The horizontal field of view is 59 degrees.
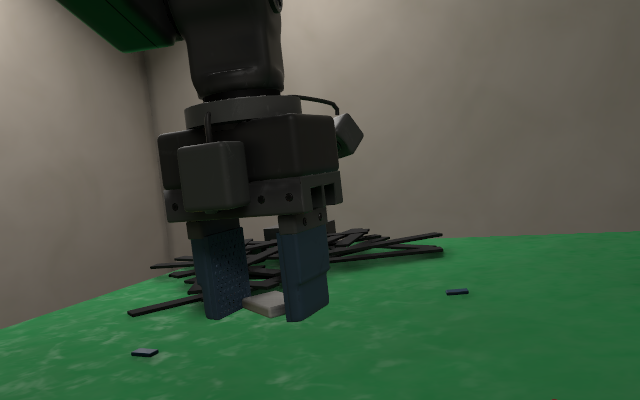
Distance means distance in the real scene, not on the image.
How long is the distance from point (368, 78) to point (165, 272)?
4.690 feet

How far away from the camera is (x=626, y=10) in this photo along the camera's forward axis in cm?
191.5

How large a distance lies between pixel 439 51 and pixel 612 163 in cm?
75.3

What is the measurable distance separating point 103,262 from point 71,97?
29.01 inches

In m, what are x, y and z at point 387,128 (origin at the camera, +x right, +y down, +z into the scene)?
(0.279, -0.295, 2.332)

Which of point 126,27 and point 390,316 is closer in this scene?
point 126,27

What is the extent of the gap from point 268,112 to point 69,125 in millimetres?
2371

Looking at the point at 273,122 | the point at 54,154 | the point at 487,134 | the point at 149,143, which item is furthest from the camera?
the point at 149,143

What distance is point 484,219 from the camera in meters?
2.201

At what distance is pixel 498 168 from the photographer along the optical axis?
215.7cm

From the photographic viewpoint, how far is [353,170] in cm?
242.0

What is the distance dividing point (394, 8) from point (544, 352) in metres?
1.891

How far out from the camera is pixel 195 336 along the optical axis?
0.826m

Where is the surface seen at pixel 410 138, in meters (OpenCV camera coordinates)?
(0.368, -0.250, 2.294)

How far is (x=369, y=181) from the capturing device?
2.393 meters

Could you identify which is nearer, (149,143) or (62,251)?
(62,251)

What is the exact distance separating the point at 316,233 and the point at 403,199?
6.670 feet

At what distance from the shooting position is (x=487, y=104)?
2148 millimetres

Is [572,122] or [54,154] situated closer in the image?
[572,122]

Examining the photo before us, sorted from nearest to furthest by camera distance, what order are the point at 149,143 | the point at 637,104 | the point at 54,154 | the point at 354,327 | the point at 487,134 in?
the point at 354,327, the point at 637,104, the point at 487,134, the point at 54,154, the point at 149,143

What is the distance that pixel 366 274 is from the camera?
1123 mm

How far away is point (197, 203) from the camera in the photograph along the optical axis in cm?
30.3

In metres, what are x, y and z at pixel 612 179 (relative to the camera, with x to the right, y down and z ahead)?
(1.032, -0.072, 1.991)
